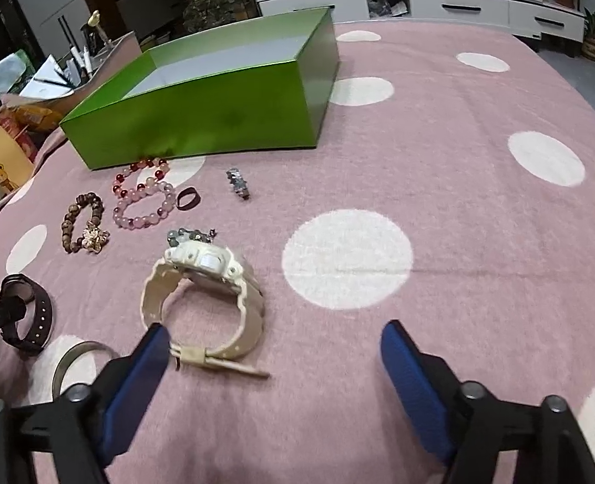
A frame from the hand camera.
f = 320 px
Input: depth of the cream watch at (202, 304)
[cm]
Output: 17.6 cm
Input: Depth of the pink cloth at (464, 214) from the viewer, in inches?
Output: 7.0 in
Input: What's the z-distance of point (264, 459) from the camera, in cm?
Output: 11.7 cm
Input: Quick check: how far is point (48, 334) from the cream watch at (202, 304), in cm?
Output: 13.3 cm
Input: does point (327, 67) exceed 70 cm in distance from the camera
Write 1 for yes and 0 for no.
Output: 0
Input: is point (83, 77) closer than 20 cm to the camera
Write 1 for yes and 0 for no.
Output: 0
